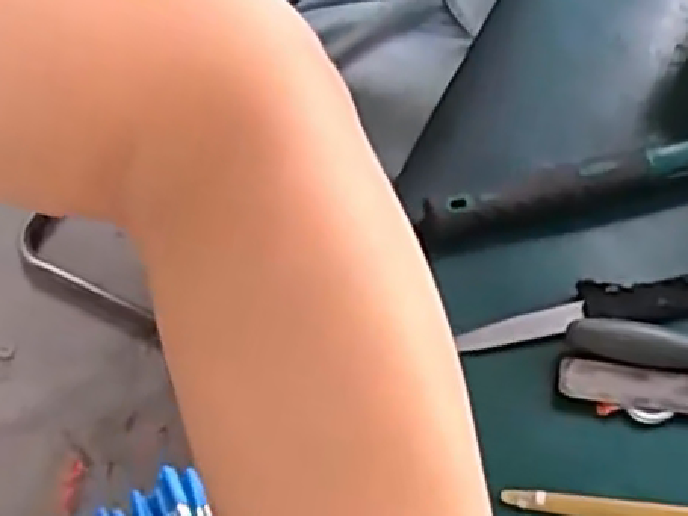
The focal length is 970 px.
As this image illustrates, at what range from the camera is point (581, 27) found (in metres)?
0.69

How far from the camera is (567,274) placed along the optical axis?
24.26 inches

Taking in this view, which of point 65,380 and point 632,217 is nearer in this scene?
point 632,217

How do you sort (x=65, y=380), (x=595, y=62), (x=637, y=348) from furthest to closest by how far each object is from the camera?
1. (x=65, y=380)
2. (x=595, y=62)
3. (x=637, y=348)

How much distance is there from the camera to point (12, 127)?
0.21m

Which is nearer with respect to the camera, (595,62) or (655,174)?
(655,174)

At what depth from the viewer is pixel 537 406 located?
537 mm

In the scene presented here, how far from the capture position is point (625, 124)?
645 millimetres

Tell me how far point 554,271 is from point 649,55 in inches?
7.36

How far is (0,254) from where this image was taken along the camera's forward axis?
1.50 m

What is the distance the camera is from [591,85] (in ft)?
2.19

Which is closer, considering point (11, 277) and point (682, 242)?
point (682, 242)

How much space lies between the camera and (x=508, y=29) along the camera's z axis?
71.2 centimetres

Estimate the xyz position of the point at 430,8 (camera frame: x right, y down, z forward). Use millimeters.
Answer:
(82, -237, 906)

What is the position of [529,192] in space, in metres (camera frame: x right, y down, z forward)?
(0.115, -0.040, 0.592)

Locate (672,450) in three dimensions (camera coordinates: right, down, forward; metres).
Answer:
(0.178, 0.104, 0.522)

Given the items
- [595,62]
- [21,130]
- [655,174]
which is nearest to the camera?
[21,130]

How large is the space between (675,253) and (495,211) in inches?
4.77

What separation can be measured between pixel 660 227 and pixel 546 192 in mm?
83

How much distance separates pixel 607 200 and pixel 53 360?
102.1 centimetres

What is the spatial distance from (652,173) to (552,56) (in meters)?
0.13

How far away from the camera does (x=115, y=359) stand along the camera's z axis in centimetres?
140.4

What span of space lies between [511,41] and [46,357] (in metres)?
0.96
